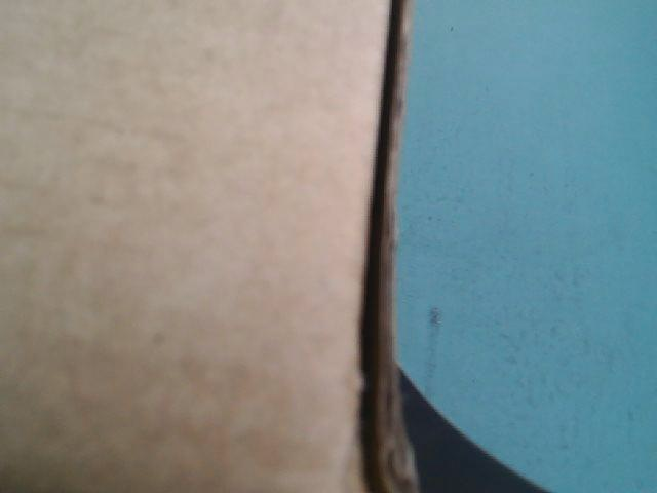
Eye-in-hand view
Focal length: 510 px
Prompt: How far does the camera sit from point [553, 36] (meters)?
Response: 0.387 m

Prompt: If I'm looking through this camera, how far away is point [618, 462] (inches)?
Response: 10.1 in

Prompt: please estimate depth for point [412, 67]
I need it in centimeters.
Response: 35.0 cm

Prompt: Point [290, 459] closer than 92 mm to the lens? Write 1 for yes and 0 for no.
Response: 1

